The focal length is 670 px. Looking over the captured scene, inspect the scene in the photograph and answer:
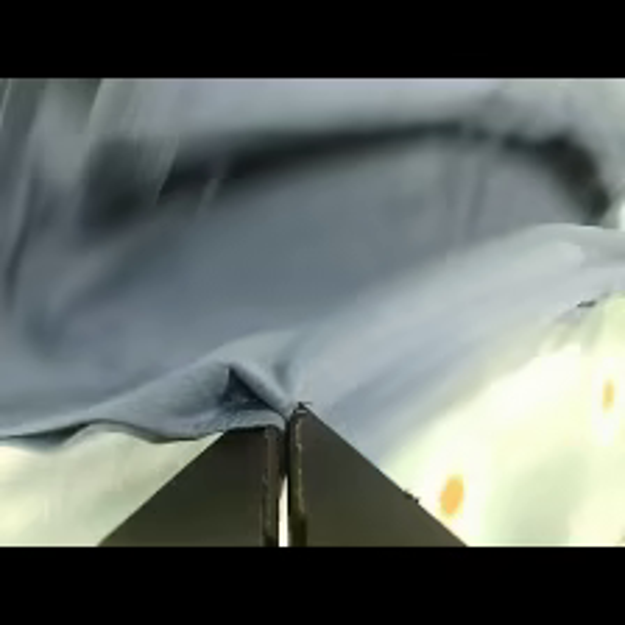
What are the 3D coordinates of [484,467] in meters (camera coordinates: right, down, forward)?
(0.157, 0.118, 0.547)

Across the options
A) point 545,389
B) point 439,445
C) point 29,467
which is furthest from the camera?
point 545,389

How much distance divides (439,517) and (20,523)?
1.071ft

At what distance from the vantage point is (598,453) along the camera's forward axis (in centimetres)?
72.2

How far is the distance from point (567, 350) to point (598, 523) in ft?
0.740

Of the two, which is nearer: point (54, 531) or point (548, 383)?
point (54, 531)

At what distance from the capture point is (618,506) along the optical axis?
77.5 cm

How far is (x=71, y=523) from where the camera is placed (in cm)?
29.1

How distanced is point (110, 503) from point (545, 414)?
44.9 centimetres

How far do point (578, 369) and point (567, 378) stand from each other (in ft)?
0.089

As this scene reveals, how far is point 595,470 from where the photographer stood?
2.362 feet

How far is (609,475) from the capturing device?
75.2cm

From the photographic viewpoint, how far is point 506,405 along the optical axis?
56.5cm

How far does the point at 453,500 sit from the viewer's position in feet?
1.697

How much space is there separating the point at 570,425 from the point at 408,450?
27.6cm

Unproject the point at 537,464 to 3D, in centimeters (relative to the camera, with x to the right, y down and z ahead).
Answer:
(22.6, 13.0, 61.7)

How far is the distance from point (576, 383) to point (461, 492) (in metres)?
0.217

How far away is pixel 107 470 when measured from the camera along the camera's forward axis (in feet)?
0.989

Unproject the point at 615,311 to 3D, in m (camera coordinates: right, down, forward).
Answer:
(0.347, -0.013, 0.718)

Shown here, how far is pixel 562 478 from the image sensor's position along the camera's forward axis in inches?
25.96

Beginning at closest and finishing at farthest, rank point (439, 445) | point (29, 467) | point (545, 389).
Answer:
point (29, 467)
point (439, 445)
point (545, 389)

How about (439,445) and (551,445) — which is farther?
(551,445)

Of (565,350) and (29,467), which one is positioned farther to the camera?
(565,350)
